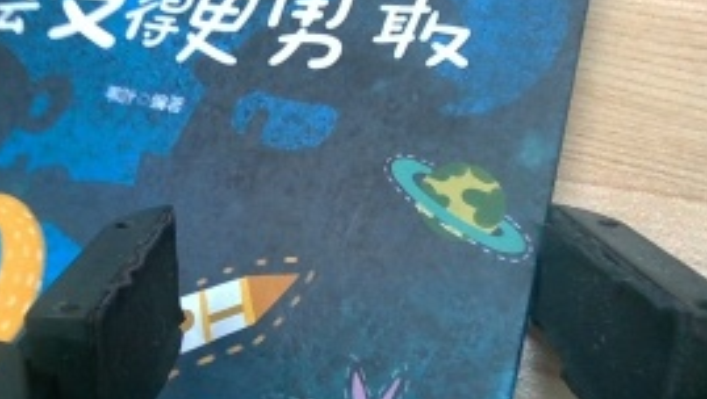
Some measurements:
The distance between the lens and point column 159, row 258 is 8.3 cm.
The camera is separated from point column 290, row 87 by 13.5 cm.
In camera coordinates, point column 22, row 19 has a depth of 16.1 cm.
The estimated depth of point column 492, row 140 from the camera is 12.0 cm.
